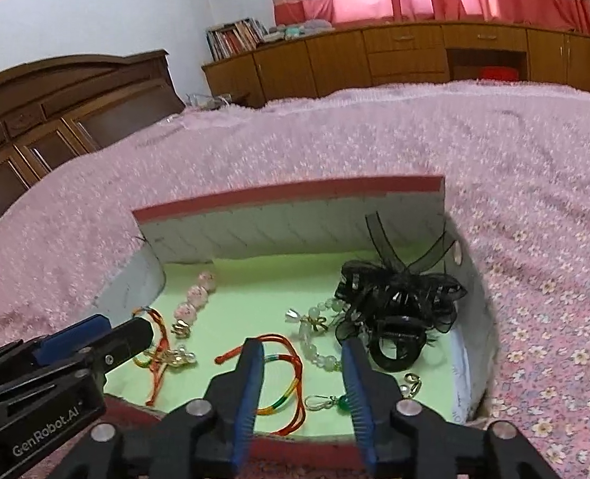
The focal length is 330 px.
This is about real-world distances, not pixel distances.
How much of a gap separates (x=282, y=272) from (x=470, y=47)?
213.7 centimetres

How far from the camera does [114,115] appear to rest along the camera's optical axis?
48.16 inches

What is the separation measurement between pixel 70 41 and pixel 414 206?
1.68 m

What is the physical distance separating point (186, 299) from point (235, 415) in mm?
231

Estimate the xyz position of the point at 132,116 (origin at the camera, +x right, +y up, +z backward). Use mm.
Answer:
(-760, 592, -1314)

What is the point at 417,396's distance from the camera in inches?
6.12

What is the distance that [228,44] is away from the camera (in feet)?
7.00

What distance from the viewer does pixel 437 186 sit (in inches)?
7.85

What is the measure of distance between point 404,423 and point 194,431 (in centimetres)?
5.2

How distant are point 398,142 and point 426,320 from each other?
31.2 centimetres

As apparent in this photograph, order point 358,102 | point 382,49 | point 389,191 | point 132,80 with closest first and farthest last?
point 389,191 → point 358,102 → point 132,80 → point 382,49

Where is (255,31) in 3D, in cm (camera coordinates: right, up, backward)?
(-29.9, 157.6, -207.0)

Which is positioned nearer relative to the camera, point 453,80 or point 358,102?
point 358,102

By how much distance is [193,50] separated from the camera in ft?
6.47

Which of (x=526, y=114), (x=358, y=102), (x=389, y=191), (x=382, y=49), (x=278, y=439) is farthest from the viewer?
(x=382, y=49)

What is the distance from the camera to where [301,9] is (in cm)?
199.2

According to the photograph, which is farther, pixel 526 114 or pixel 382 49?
pixel 382 49

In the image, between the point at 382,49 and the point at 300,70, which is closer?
the point at 382,49

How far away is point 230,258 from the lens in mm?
285

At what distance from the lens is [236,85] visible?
6.913 ft

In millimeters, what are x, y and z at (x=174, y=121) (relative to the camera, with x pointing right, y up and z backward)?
(-465, 467, -1145)

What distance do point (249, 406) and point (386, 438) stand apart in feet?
0.13

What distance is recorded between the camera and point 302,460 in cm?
13.0
